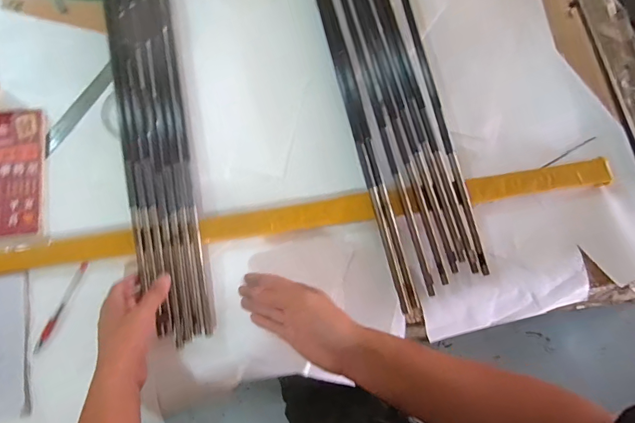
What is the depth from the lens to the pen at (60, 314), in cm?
55.7
